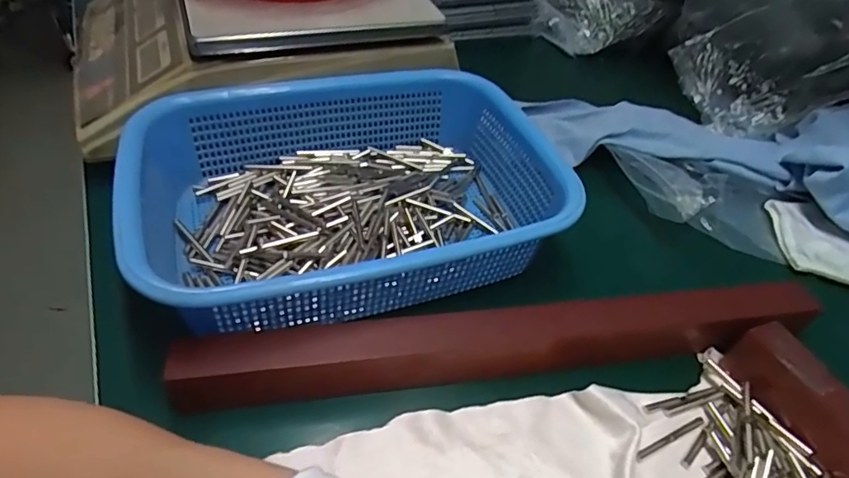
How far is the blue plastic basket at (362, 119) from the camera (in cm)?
36.7
